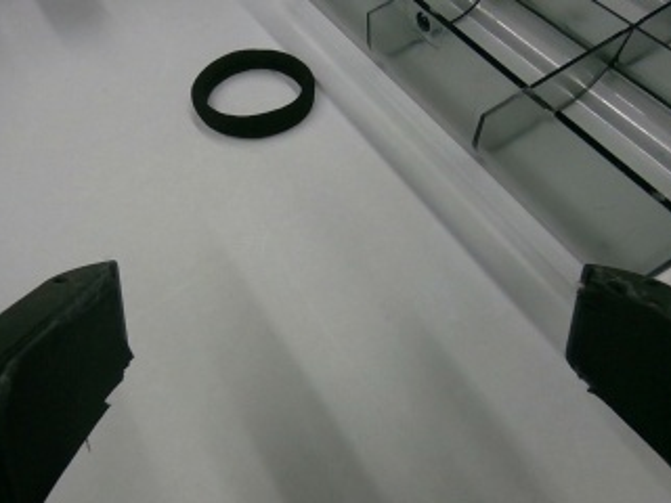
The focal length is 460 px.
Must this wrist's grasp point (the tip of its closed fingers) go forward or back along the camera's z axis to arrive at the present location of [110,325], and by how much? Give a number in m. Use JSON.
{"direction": "back", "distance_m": 0.037}

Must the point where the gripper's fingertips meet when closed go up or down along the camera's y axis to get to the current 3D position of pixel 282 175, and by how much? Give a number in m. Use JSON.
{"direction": "up", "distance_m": 0.034}

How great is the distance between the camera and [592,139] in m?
0.161

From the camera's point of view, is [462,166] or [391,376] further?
[462,166]

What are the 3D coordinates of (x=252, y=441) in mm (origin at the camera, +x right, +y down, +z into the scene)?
(-23, 54, 127)

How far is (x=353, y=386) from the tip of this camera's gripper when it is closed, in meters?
0.038

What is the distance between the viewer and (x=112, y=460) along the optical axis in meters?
0.127

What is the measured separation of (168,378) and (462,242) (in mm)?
101

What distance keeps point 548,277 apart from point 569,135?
0.055 metres

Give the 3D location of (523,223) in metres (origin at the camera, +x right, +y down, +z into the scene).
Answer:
(0.060, -0.009, 0.150)

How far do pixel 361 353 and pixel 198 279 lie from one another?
5.9cm

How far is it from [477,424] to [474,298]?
0.118 ft

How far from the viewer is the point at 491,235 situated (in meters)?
0.149

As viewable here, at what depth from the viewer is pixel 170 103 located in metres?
0.184

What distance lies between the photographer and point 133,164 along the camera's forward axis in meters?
0.172

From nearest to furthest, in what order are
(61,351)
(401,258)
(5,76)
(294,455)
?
1. (61,351)
2. (294,455)
3. (401,258)
4. (5,76)

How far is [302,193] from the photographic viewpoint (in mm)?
161

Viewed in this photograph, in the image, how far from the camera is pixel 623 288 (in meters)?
0.078

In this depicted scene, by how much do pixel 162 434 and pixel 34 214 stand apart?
0.100 meters

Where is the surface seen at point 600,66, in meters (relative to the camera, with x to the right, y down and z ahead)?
(0.089, -0.062, 0.157)

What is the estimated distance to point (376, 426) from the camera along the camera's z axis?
0.417ft

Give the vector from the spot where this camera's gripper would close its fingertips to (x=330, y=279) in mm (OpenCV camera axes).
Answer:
(-4, 3, 34)

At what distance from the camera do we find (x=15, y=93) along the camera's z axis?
0.194m

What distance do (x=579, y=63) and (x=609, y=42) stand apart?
0.011 metres

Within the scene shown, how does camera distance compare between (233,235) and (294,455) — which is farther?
(233,235)

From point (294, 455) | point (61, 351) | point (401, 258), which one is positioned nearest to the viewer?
point (61, 351)
